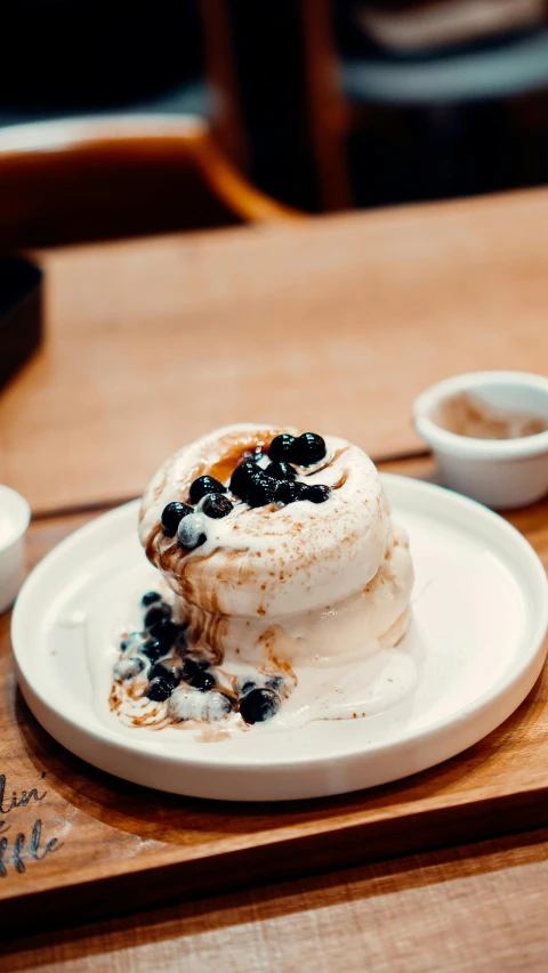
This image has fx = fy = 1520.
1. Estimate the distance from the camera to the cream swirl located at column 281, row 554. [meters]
0.593
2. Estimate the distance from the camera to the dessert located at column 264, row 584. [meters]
0.595
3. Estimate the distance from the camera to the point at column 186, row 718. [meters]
0.595
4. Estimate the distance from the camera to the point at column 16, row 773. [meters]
0.601
